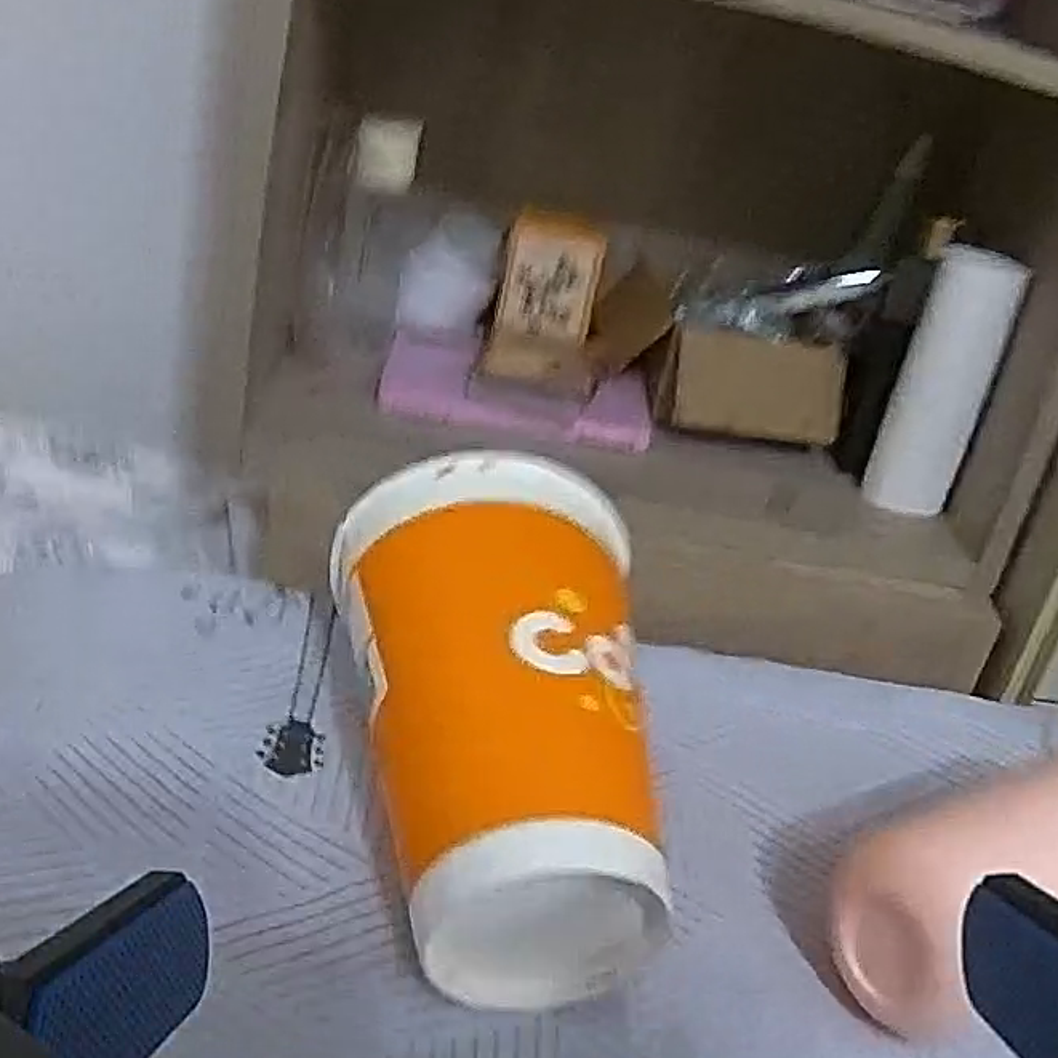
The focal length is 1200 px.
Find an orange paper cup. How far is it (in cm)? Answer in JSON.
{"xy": [506, 724], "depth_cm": 27.3}
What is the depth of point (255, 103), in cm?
57.3
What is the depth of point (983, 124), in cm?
76.3
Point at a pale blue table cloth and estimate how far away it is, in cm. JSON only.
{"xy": [178, 836], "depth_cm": 30.4}
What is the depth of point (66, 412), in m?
1.02
